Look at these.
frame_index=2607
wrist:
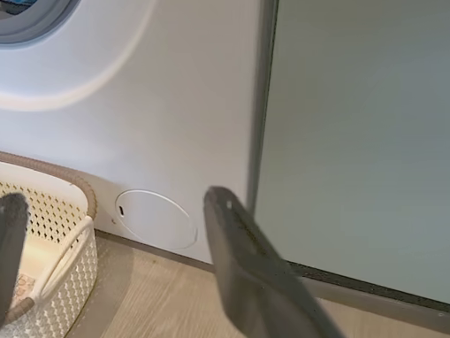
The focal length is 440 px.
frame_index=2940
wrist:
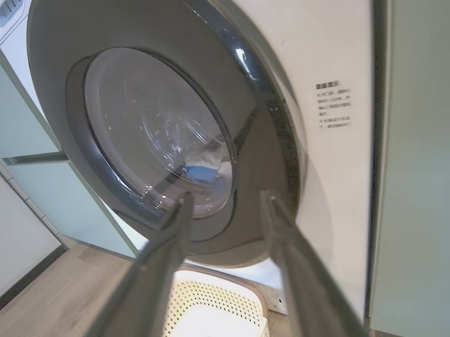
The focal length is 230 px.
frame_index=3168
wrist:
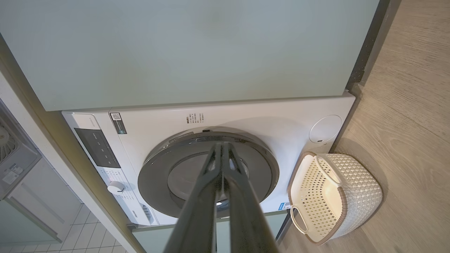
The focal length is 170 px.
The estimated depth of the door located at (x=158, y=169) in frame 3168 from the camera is 20.3 in.
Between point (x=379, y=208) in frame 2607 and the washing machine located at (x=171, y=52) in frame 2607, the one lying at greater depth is point (x=379, y=208) in frame 2607.
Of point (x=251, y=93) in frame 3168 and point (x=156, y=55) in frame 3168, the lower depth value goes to point (x=156, y=55) in frame 3168.
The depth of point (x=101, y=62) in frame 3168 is 13.8 in.
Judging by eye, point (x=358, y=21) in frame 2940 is 6.7 in from the camera.
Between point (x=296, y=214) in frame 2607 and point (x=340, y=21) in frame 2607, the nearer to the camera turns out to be point (x=340, y=21) in frame 2607.
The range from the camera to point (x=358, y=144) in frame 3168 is 20.9 in.
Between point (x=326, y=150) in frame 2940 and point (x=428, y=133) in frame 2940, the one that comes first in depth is point (x=428, y=133) in frame 2940.
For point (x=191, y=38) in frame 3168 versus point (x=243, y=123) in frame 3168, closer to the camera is point (x=191, y=38) in frame 3168.
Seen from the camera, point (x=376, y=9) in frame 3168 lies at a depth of 14.6 in.
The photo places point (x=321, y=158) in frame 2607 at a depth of 16.2 in.
